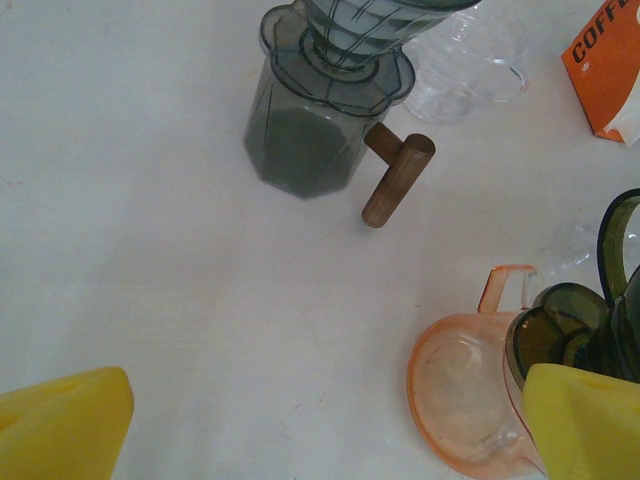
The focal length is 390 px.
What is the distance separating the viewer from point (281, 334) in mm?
256

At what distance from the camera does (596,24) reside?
0.44m

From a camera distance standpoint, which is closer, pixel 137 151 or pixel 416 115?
pixel 137 151

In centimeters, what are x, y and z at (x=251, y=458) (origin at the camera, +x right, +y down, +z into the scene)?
(-3.9, 12.5, 22.3)

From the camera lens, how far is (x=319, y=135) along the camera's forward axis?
0.24 meters

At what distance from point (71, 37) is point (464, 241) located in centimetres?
35.4

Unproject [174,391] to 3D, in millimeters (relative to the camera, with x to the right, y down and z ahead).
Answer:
(-84, 88, 225)

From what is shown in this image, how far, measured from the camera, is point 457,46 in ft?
1.15

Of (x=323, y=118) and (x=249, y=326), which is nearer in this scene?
(x=323, y=118)

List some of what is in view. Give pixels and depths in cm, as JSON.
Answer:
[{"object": "cup", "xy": [450, 391], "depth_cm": 27.0}, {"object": "carafe", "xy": [301, 140], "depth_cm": 24.9}]

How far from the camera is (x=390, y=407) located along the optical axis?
0.26 metres

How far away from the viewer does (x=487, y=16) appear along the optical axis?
1.148ft

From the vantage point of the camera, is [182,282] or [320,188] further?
[320,188]

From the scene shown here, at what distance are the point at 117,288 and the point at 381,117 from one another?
192 mm

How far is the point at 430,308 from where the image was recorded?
294mm

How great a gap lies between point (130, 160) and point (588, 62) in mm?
501

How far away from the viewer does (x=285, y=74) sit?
0.22m

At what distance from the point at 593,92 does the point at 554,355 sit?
41.5 cm
